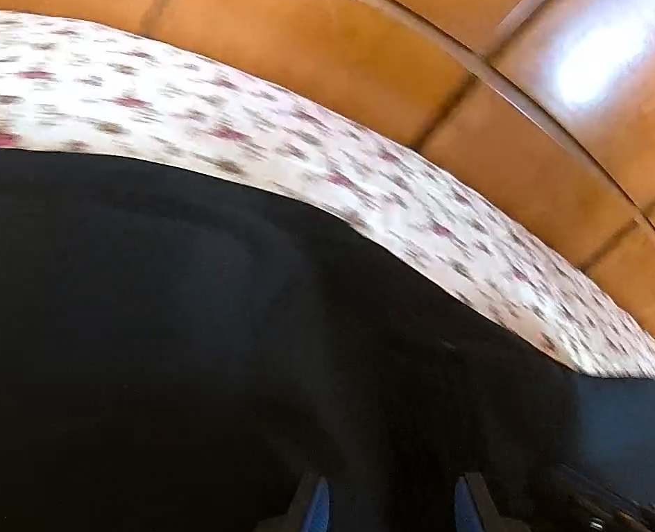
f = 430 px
[request] How far is the floral bed located at column 234, row 113 from me, looking through this camera? A rough figure will do. Don't use digits.
[reply] thirty-six centimetres
[request] How far is the point at column 345, row 438 from me, looking through this camera? A rough figure will do. Don't use digits.
[reply] fifteen centimetres
[request] How far is the point at column 292, row 83 from me, looking through this camera? A rough figure will do. Don't use digits.
[reply] fifty-one centimetres
[request] How far is the point at column 294, row 443 from me, looking through this camera? A rough figure will do. Don't use digits.
[reply] fourteen centimetres
[request] How far is the point at column 54, row 312 from me, looking through this camera? A rough figure will do. Don't use digits.
[reply] thirteen centimetres
[request] How far is the point at column 34, row 327 from me, looking through this camera? A rough figure will do. Don't use digits.
[reply] twelve centimetres
[request] How far back from the lens is the point at column 370, row 389? A rough figure will do. Don't use digits.
[reply] seventeen centimetres
[request] Please report the distance between the lens and the point at column 337, row 144. A rough figure will do. Don't use digits.
[reply] forty-two centimetres
